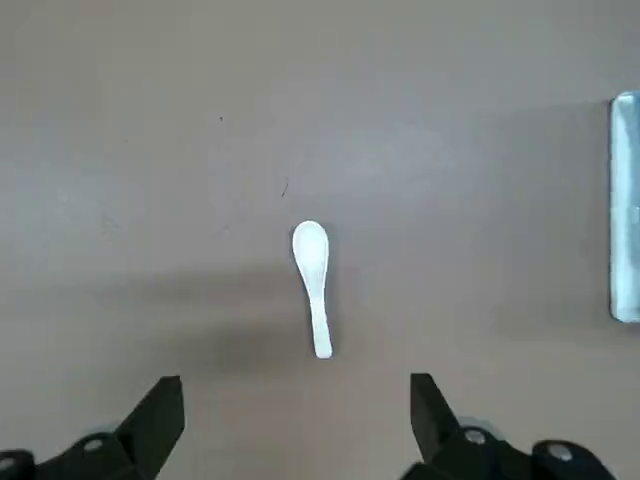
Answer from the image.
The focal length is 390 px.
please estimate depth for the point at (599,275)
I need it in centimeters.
40.7 cm

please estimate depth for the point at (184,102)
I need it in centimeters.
39.4 cm

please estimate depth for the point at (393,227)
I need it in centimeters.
40.3 cm

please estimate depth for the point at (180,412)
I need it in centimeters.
14.0 cm

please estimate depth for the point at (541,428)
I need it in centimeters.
41.7 cm

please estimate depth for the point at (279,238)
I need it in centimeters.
40.3 cm

